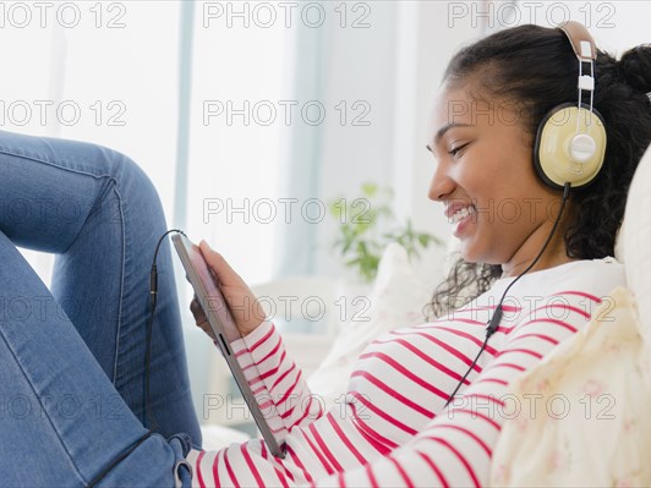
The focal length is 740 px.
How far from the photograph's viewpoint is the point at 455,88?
3.19 feet

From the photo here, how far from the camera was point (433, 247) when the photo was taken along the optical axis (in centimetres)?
258

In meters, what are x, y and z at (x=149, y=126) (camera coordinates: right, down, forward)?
(-0.52, -0.35, 2.19)

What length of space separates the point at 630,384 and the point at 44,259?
5.83 feet

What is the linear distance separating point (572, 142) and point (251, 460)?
1.68 ft

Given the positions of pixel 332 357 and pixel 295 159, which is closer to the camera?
pixel 332 357

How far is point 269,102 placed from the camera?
2.45m

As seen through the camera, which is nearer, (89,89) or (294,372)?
(294,372)

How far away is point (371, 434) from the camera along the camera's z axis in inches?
32.8

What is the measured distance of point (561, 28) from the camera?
0.93 meters

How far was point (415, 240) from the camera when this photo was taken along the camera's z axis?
96.4 inches

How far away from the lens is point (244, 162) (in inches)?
93.9

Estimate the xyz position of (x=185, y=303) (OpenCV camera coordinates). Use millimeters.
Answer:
(-433, 185, 2282)

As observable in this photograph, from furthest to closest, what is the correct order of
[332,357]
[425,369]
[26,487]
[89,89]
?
[89,89] → [332,357] → [425,369] → [26,487]

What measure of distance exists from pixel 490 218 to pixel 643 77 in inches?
9.9

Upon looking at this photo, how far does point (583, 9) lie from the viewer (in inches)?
52.4

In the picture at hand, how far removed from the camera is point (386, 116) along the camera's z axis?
107 inches

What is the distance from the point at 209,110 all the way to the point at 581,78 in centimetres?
160

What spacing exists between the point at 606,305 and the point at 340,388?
68 cm

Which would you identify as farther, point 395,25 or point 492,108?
point 395,25

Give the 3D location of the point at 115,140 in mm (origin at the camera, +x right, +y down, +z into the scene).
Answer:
(-611, -303, 2150)

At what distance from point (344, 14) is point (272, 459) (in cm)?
205

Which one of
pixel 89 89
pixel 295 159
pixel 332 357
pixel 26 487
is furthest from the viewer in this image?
pixel 295 159
